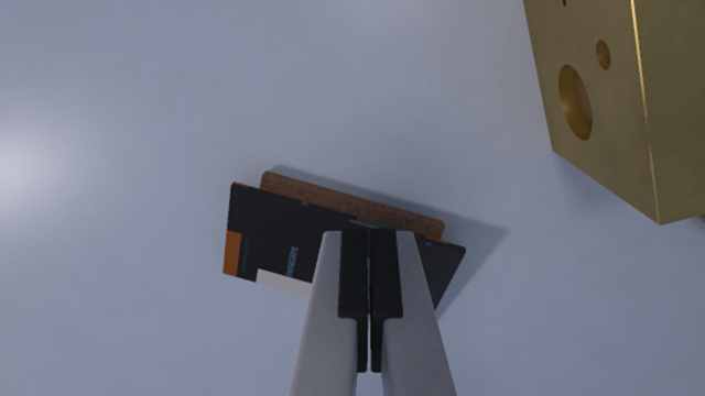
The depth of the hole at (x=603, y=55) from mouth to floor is 3 mm.
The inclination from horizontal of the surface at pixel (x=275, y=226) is 12 degrees.
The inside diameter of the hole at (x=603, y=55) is 13 mm.
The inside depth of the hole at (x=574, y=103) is 8 mm.
